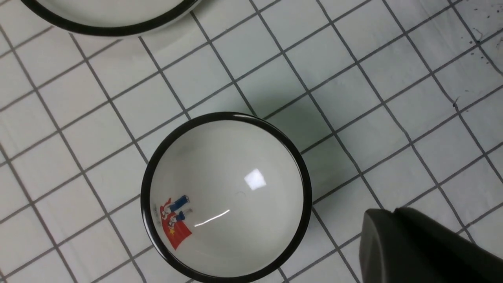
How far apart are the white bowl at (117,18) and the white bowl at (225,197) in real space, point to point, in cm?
17.0 centimeters
